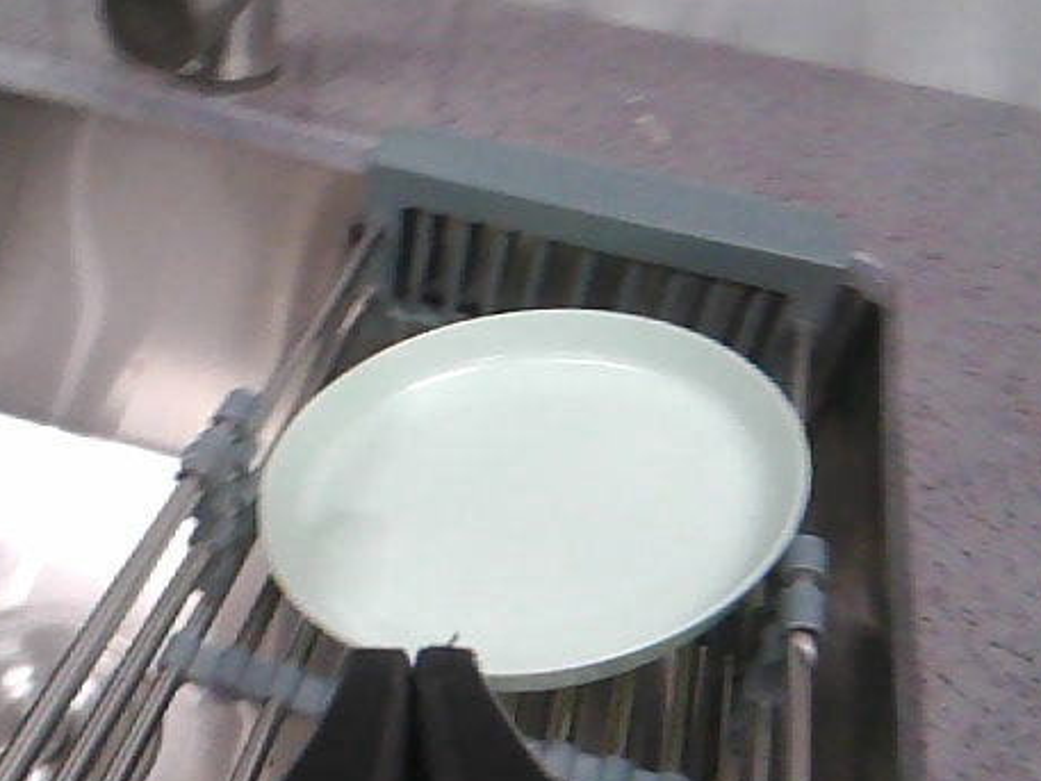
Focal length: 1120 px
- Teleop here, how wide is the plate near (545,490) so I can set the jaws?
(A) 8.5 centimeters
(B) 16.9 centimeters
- (B)
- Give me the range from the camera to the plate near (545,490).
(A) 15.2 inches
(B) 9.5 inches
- (A)
